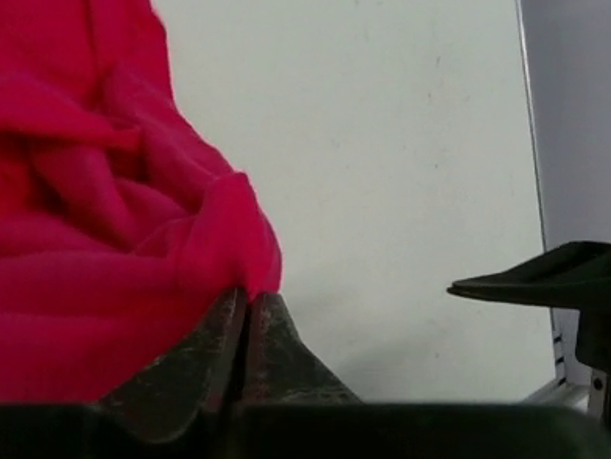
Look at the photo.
What depth would a depth sensor at the camera report for the spot at 293,336? (Unit: cm) No need to be exact. Return JSON.
=> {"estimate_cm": 11}
distance from the spot at 61,192 to the spot at 324,213? (Unit: cm) No need to be exact. Return JSON.
=> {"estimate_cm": 28}
At what distance from the camera does the spot at 324,213 appear? (Unit: cm) No need to be exact. Return JSON.
=> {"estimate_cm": 54}
Would you say the spot at 441,209 lies more than 130 cm from where the camera is? Return JSON.
=> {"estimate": false}
